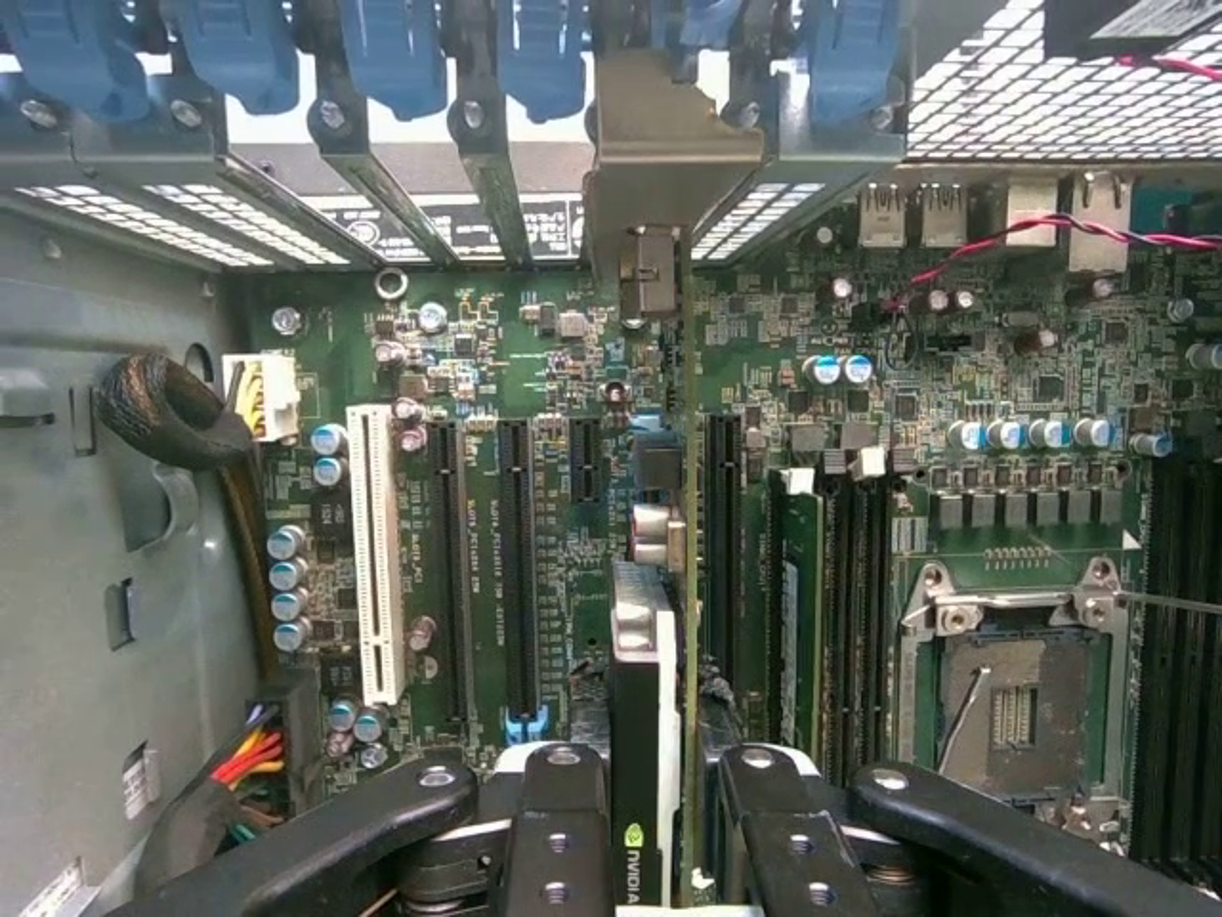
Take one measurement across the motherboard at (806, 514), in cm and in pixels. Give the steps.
True size ≈ 27.6 cm
Endpoints: (266, 477), (1148, 539)
Size in the image = √((1148 − 266)² + (539 − 477)²) = 884 px
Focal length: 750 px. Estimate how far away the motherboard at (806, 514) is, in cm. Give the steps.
Depth = focal length × true size ÷ size in the image = 750 × 27.6 ÷ 884 = 23.4 cm
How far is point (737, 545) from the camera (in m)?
0.227
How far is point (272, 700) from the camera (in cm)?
20.5
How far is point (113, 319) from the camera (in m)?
0.163
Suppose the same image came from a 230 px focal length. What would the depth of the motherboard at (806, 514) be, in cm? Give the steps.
Depth = focal length × true size ÷ size in the image = 230 × 27.6 ÷ 884 = 7.2 cm
